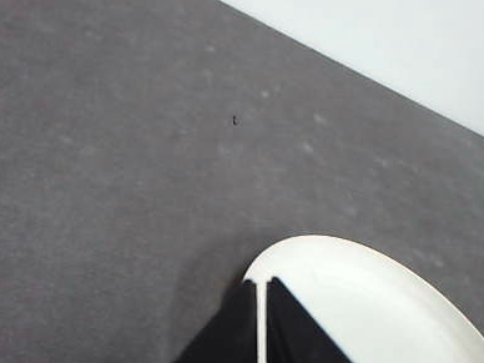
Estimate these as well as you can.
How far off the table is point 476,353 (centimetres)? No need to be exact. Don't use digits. two centimetres
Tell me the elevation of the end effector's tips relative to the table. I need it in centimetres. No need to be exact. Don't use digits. fifteen centimetres
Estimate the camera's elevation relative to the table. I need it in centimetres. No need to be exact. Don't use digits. twenty-four centimetres
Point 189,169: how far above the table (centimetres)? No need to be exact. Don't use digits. zero centimetres
